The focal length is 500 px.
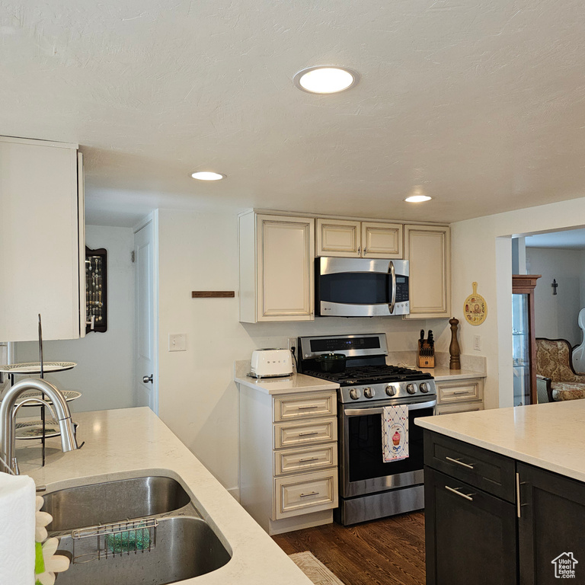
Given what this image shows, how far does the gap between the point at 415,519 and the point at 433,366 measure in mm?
1229

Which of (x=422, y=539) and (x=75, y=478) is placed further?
(x=422, y=539)

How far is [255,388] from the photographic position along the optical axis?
3346mm

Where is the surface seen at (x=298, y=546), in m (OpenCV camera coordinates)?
(0.04, 1.56, 3.08)

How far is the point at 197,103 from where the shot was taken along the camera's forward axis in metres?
1.59

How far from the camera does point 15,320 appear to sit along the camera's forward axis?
1.85 m

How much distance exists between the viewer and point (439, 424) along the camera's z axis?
7.38 feet

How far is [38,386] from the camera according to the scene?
117cm

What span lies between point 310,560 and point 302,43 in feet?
8.94

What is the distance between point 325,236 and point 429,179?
1171 mm

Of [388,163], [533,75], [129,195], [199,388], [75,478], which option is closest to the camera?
[533,75]

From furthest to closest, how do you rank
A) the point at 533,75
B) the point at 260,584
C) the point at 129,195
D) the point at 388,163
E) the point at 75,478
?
1. the point at 129,195
2. the point at 388,163
3. the point at 75,478
4. the point at 533,75
5. the point at 260,584

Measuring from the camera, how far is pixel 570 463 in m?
1.70

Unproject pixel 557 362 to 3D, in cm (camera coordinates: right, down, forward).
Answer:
(334, 88, 632)

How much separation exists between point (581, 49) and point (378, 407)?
8.40ft

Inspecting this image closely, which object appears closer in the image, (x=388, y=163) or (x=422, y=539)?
(x=388, y=163)

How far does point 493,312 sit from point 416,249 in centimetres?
77

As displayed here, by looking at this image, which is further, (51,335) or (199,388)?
(199,388)

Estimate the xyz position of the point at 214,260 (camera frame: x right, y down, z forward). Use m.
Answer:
(-0.58, -0.24, 3.70)

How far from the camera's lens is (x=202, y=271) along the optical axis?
366cm

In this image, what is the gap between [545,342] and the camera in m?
6.40

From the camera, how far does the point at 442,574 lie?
87.0 inches

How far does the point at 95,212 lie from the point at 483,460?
9.52ft
